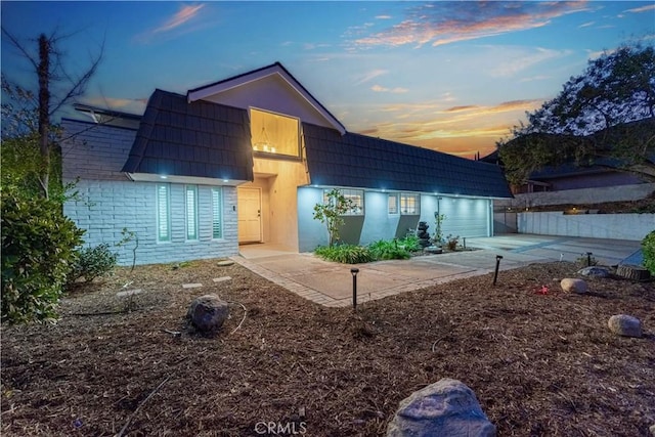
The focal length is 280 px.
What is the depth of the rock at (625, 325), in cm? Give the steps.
Opposite edges: (607, 323), (642, 328)
Actual size ≈ 39.6 cm
Size in pixels = sqrt((642 - 607)^2 + (328 - 323)^2) = 35 px
Depth = focal length * actual size / size in pixels = 280 * 39.6 / 35 = 316.8 cm
